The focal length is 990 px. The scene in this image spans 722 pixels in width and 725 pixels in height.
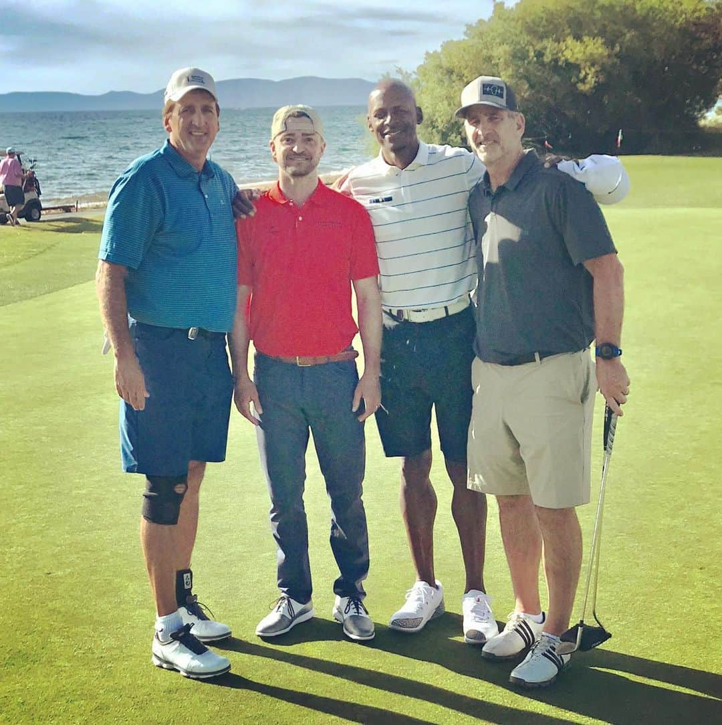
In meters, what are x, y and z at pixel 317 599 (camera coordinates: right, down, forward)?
(-0.15, 0.83, 3.46)

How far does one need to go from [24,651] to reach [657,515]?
237 cm

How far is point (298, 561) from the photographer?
3307 millimetres

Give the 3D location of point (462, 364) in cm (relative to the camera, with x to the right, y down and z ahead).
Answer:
(34, 1, 333)

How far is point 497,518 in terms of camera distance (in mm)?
4086

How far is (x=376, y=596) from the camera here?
3441 millimetres

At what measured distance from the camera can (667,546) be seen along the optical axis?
3.59 meters

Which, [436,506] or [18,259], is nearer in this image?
[436,506]

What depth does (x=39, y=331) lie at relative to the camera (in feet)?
24.6

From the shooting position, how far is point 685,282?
8219mm

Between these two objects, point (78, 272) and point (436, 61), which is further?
point (436, 61)

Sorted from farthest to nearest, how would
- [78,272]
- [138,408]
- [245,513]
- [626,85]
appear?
[626,85] > [78,272] > [245,513] > [138,408]

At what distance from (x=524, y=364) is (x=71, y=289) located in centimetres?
718

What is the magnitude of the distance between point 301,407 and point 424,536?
0.63m

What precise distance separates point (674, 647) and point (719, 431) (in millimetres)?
2189

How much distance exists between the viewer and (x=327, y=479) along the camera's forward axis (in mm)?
3355

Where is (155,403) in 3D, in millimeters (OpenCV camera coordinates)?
(-634, 127, 3045)

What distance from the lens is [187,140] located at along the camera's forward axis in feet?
10.2

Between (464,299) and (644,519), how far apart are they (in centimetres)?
122

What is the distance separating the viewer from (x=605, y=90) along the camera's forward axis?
40.6m

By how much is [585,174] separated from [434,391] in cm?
91

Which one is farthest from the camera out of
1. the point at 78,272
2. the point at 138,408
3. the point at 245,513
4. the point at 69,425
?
the point at 78,272

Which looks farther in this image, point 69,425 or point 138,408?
point 69,425
